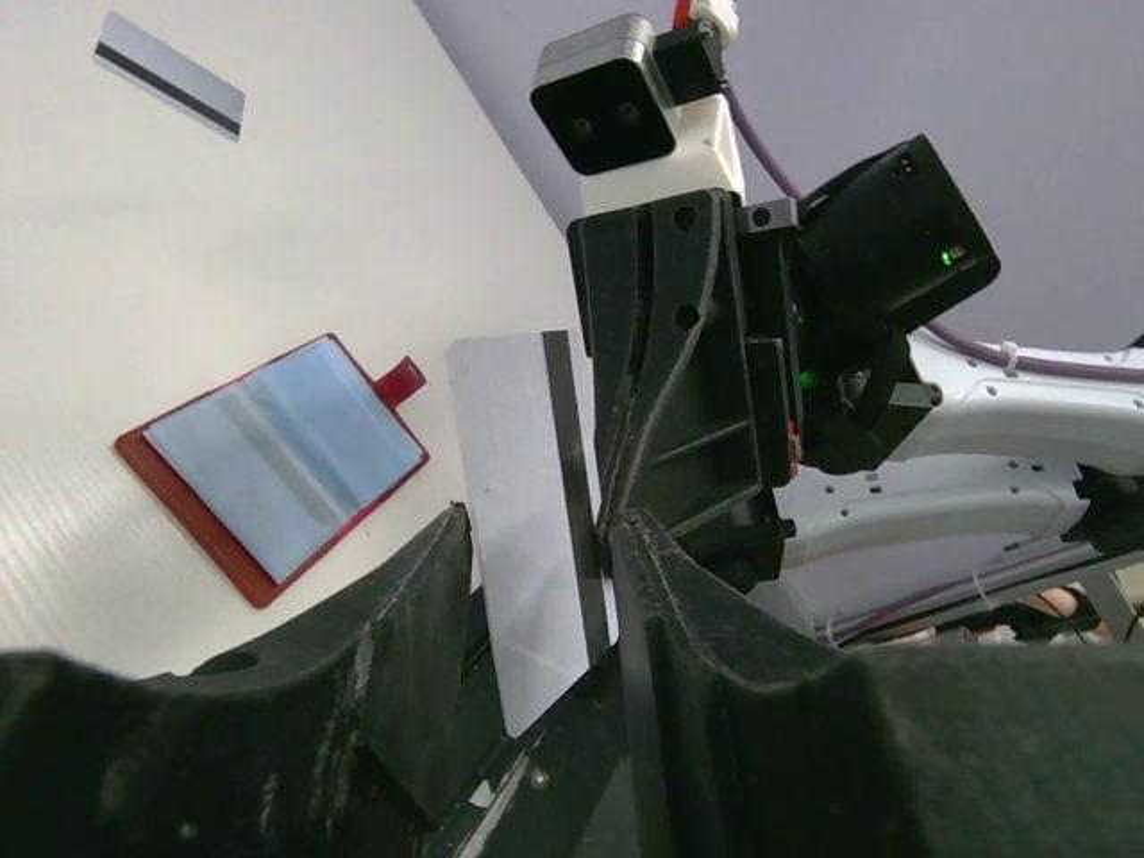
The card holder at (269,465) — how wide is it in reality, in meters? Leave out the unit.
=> 0.100
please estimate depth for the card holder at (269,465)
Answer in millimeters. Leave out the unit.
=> 366
